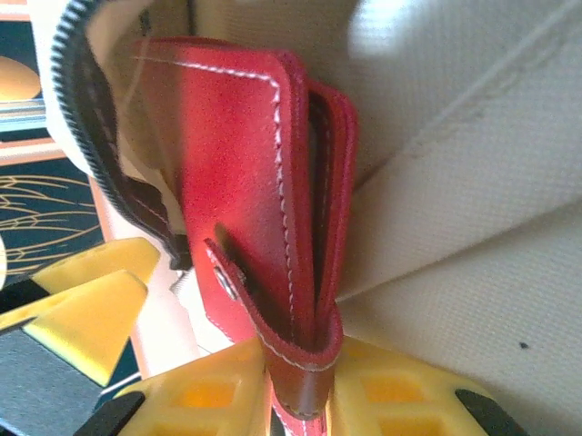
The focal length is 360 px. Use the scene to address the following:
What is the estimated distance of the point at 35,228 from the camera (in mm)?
677

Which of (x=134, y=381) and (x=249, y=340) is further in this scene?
(x=134, y=381)

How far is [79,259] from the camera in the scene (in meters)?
0.189

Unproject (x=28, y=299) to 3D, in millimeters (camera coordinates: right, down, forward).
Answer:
(-136, 40, 185)

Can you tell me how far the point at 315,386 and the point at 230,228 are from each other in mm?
36

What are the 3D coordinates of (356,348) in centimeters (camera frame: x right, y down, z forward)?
(1.5, 2.8, 7.9)

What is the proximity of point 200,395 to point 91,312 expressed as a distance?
0.085 m

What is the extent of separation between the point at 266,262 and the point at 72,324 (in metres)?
0.098

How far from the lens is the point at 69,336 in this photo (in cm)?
12.6

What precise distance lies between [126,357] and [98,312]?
2.124 feet

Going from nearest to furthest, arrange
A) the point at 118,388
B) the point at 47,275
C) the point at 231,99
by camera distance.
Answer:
the point at 231,99 → the point at 47,275 → the point at 118,388

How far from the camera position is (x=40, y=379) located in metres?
0.125

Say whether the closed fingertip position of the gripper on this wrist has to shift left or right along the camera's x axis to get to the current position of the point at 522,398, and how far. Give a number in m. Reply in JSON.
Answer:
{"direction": "right", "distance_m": 0.037}

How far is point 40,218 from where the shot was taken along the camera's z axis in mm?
684

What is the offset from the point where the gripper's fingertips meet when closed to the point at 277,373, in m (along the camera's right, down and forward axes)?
(-0.005, -0.005, -0.024)

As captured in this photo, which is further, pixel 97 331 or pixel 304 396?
pixel 97 331

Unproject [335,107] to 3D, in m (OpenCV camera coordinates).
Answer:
(0.007, -0.017, 0.055)

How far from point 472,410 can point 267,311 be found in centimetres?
4.0

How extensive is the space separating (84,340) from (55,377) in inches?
0.60

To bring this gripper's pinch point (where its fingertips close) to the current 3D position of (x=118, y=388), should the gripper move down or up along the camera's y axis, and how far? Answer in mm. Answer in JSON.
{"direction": "down", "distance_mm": 281}

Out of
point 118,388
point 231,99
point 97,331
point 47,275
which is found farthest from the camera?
point 118,388

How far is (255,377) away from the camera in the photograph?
69 mm

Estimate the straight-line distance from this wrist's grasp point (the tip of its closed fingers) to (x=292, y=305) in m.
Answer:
0.032

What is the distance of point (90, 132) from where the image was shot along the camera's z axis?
0.069m

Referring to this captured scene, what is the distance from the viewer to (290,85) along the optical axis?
50 mm

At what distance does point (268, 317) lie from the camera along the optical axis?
75mm

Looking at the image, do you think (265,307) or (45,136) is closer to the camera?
(265,307)
